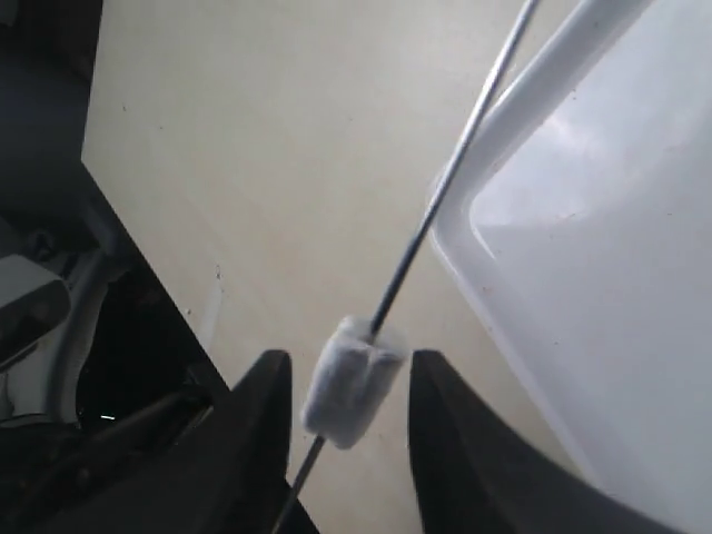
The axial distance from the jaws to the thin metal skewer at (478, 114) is 15.8cm.
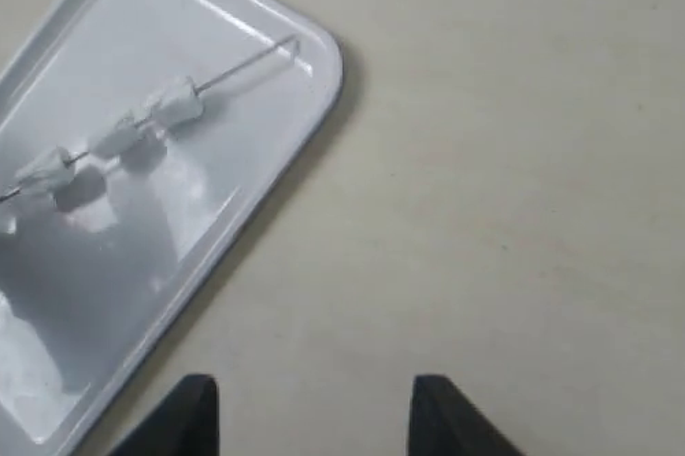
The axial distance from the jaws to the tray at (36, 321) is 22.6cm.
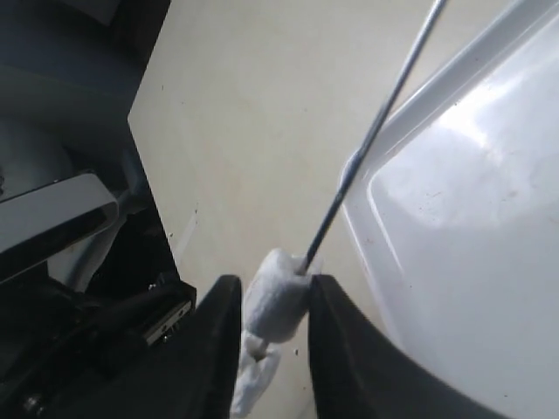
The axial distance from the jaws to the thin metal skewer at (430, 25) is 17.8cm.
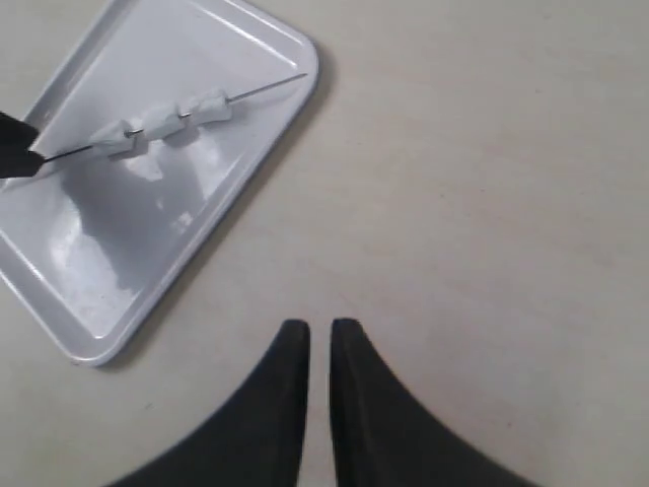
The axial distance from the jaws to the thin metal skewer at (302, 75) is 24.5cm.
